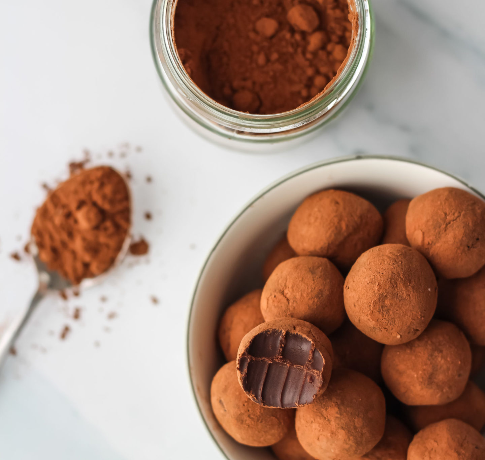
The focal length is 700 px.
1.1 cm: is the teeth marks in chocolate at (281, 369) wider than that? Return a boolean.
true
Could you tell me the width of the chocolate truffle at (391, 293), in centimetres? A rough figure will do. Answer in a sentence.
The breadth of the chocolate truffle at (391, 293) is about 3 cm.
